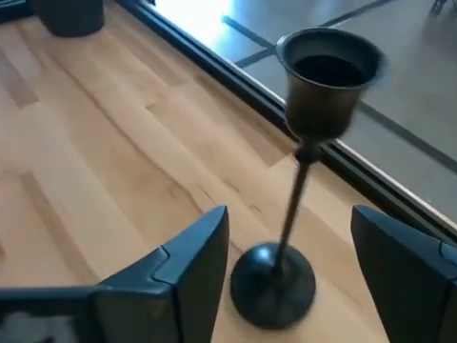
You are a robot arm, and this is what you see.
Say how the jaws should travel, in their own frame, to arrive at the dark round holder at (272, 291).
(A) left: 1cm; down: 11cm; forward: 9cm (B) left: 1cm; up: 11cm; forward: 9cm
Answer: (A) left: 1cm; down: 11cm; forward: 9cm
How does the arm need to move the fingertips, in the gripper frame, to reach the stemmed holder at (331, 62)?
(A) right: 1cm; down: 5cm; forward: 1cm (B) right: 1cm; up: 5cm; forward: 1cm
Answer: (B) right: 1cm; up: 5cm; forward: 1cm
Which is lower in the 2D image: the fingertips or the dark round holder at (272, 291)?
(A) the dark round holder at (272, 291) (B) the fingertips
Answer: (A) the dark round holder at (272, 291)
